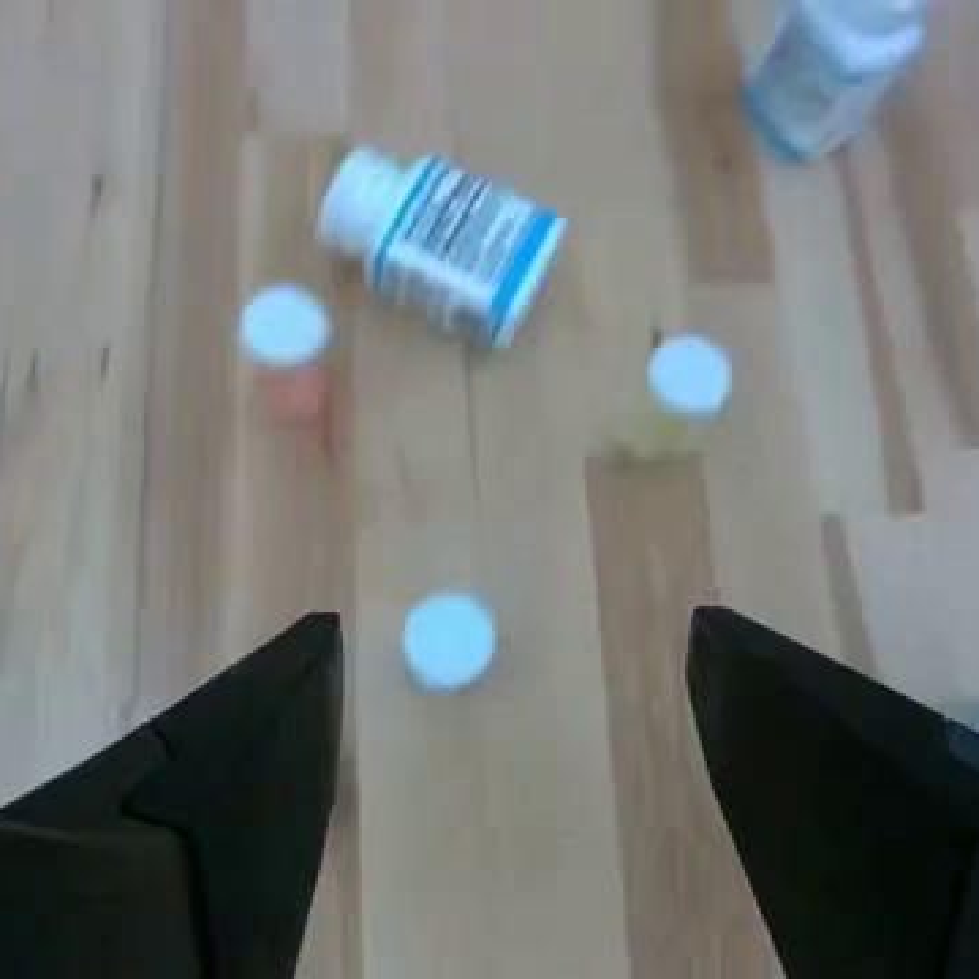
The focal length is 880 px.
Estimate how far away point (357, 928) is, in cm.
28.5
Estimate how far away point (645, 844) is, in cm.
29.9
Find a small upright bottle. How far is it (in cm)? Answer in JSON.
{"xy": [450, 645], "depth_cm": 25.1}
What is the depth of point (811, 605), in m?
0.33
